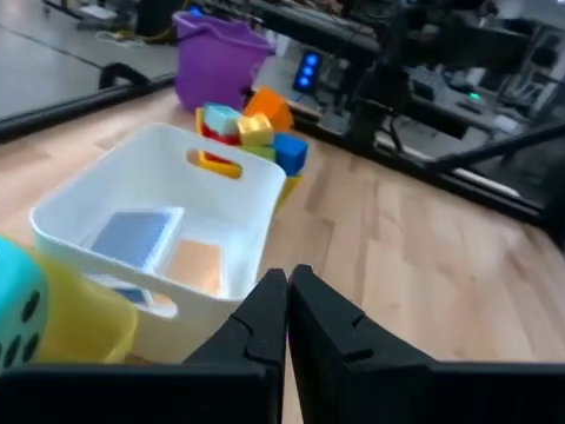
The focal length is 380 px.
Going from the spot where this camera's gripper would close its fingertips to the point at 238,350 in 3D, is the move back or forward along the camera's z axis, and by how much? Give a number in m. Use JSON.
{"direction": "back", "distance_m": 0.049}

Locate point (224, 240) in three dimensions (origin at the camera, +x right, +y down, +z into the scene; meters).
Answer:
(-0.057, 0.028, 0.365)

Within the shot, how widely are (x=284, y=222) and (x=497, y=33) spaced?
12.19 inches

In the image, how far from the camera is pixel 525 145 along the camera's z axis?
652 millimetres

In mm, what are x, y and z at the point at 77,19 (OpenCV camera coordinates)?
(-2127, -1995, 3764)

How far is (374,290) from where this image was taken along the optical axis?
392 mm

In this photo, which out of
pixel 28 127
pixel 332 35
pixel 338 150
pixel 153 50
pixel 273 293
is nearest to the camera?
pixel 273 293

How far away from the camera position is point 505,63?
449mm

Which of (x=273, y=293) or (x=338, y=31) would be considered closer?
(x=273, y=293)

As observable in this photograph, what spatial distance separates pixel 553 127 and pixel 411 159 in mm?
213

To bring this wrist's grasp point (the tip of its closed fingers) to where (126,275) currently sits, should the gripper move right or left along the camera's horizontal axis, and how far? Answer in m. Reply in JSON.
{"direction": "left", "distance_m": 0.082}

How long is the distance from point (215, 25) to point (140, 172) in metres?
0.401

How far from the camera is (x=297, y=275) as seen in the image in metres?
0.100

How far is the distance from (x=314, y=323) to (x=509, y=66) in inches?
19.33

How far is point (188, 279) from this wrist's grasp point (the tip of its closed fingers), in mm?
186

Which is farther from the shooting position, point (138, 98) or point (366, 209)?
point (138, 98)

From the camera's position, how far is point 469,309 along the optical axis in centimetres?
42.1

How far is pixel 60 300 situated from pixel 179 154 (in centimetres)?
19.5

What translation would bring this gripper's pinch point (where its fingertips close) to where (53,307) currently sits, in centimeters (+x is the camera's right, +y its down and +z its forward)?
(-12.9, 3.4, 9.3)

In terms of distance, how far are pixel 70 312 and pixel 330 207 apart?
14.19 inches

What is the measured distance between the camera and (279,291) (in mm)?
87

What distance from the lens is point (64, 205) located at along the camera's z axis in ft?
0.806

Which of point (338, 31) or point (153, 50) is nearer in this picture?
point (338, 31)

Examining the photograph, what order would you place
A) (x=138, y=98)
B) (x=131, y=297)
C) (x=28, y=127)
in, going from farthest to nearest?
(x=138, y=98) > (x=28, y=127) > (x=131, y=297)

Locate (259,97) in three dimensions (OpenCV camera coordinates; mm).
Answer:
(-26, -125, 415)

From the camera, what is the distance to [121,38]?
150.21 inches

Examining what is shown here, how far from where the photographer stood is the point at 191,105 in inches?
24.19
